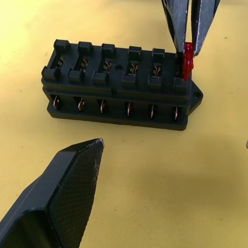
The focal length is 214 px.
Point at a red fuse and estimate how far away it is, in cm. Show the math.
Position in the image: (188, 62)
Edge pixels: (188, 42), (188, 78)
Apparent size = 78 − 42 = 36 px
Physical size ≈ 1.9 cm
Distance = focal length × physical size / apparent size = 214 × 1.9 / 36 = 11.3 cm
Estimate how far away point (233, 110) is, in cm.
14.4
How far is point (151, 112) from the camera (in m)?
0.133
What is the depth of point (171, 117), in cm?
13.4
